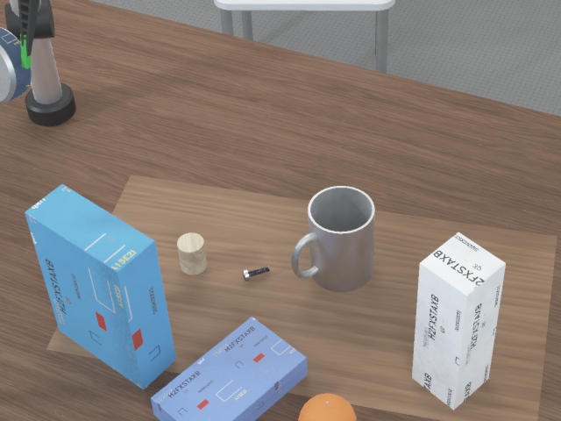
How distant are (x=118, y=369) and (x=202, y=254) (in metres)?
0.195

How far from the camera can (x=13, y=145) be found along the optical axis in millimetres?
1704

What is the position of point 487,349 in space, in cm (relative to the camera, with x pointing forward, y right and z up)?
(131.4, 24.1, -16.2)

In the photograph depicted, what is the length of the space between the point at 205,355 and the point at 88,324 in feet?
0.485

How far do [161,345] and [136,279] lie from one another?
0.455ft

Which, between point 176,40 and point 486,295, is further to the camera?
point 176,40

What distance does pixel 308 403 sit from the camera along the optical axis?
50.77 inches

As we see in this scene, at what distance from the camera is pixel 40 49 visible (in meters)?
1.643

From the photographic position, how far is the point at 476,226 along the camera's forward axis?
1545mm

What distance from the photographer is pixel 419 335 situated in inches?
51.39

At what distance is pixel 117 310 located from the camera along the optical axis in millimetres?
1284

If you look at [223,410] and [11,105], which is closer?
[223,410]

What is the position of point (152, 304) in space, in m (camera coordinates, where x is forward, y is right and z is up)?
(1.308, -0.148, -0.109)

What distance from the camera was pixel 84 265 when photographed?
4.166 feet

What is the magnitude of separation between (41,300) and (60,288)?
14.0 centimetres

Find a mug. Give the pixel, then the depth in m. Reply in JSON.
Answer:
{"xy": [338, 250], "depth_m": 1.416}

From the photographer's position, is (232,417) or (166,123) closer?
(232,417)

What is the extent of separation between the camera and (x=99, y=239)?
1257 mm
